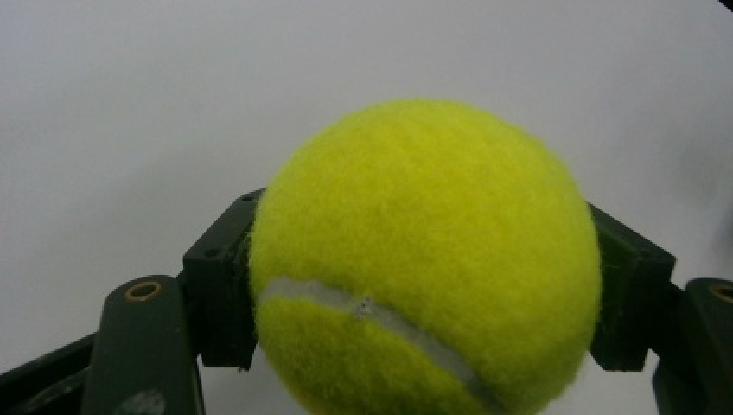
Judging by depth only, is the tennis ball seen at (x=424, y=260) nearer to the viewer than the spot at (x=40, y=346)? Yes.
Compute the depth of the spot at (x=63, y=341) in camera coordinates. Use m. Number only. 0.122
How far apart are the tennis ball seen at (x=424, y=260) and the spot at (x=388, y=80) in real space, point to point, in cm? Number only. 16.4
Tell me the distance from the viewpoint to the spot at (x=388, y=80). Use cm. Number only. 19.6
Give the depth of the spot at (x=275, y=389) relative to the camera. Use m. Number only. 0.131
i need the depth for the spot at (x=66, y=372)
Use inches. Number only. 2.4
